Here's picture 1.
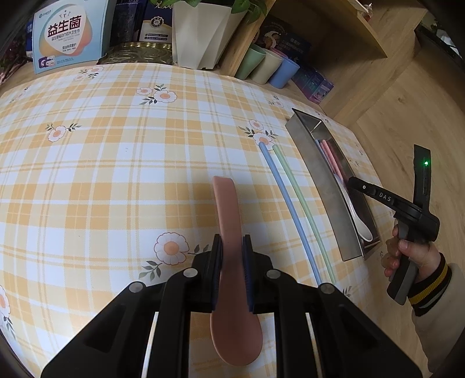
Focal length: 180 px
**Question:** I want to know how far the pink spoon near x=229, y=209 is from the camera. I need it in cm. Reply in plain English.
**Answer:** Approximately 12.7 cm.

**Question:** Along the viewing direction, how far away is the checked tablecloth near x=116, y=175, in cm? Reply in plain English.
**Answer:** It's about 15.5 cm away.

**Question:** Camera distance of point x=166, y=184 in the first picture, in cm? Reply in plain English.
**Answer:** Estimated at 17.4 cm.

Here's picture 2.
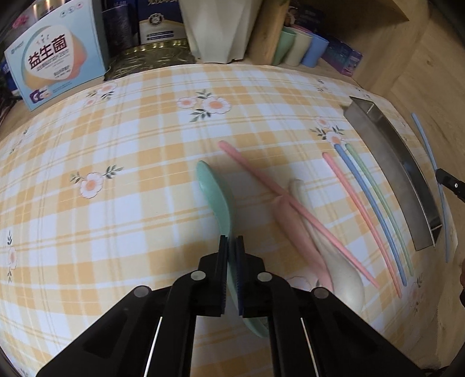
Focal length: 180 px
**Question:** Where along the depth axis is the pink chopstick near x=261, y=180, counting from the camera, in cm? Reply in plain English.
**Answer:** 17.6 cm.

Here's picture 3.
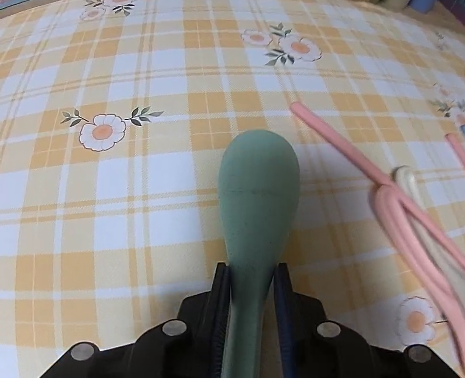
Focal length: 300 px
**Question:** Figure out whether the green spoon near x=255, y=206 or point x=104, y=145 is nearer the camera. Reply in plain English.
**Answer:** That would be the green spoon near x=255, y=206.

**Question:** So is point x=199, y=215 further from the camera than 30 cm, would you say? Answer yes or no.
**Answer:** No.

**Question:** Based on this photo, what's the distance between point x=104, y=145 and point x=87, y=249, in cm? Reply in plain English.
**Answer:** 6.5 cm or so.

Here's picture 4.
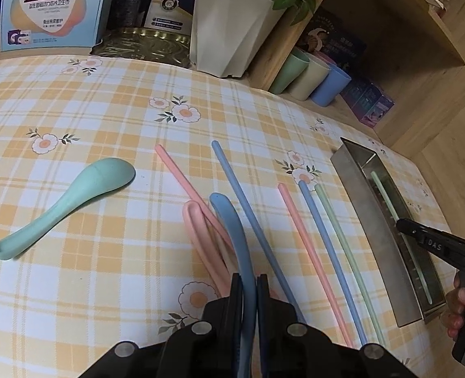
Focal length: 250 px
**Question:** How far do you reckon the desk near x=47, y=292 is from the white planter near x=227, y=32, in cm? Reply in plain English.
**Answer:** Estimated: 43.5 cm.

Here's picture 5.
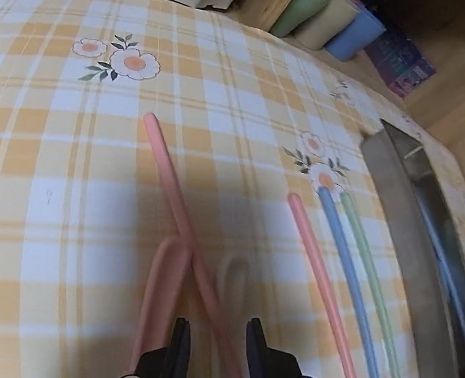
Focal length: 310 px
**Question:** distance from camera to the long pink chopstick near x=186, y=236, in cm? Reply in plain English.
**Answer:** Depth: 15.7 cm.

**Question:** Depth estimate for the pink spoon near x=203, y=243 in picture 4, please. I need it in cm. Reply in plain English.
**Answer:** Estimated at 20.3 cm.

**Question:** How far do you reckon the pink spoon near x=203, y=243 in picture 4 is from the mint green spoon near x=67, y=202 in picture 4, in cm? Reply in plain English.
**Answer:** About 12.0 cm apart.

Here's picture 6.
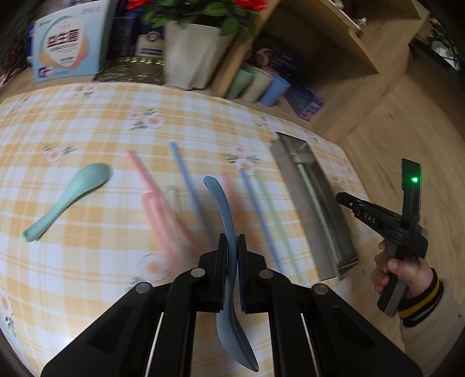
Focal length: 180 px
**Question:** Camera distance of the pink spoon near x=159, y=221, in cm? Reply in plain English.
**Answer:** Around 18.9 cm.

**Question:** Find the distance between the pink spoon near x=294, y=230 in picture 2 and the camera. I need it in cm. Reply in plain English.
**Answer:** The camera is 15.6 cm from the pink spoon near x=294, y=230 in picture 2.

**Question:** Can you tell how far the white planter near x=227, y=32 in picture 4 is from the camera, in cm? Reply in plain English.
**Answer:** The depth is 37.1 cm.

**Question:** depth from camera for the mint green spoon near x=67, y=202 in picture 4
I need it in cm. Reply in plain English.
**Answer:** The camera is 17.0 cm from the mint green spoon near x=67, y=202 in picture 4.

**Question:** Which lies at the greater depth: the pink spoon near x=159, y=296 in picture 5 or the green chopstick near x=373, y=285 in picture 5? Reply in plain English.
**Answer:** The green chopstick sits farther back.

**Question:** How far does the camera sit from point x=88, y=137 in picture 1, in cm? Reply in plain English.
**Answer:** Roughly 15.8 cm.

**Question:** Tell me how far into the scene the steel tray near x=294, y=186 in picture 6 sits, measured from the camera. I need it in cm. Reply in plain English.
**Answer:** That's 29.1 cm.

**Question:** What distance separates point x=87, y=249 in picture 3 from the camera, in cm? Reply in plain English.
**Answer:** Approximately 14.0 cm.

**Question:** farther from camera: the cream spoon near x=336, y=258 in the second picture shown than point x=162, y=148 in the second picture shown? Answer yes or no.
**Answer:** No.

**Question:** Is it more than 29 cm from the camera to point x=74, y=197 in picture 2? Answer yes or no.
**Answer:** No.

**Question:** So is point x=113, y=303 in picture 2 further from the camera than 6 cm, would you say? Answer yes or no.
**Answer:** Yes.

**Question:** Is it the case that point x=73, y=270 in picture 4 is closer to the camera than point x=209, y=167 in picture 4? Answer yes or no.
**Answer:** Yes.

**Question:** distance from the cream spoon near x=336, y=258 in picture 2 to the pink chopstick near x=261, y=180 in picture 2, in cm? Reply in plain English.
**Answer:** Approximately 10.8 cm.

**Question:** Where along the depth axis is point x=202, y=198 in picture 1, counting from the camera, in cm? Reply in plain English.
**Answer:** That's 18.2 cm.

